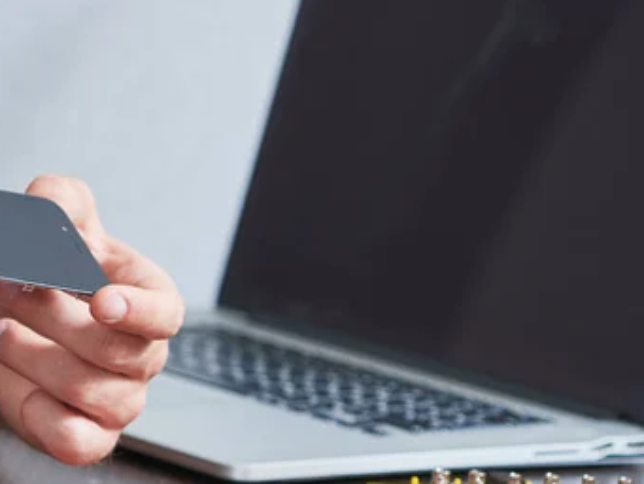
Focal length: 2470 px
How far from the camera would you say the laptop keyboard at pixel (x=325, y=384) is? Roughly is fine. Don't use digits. One hundred thirty-three centimetres.
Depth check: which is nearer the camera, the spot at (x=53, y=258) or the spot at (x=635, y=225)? The spot at (x=53, y=258).
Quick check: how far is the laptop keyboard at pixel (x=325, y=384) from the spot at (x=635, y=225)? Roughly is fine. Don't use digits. Eighteen centimetres.
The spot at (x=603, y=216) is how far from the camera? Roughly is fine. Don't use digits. One hundred thirty-one centimetres.
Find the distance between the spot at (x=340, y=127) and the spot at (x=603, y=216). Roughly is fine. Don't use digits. Twenty-three centimetres.
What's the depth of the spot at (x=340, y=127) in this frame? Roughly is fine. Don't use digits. One hundred fifty centimetres.
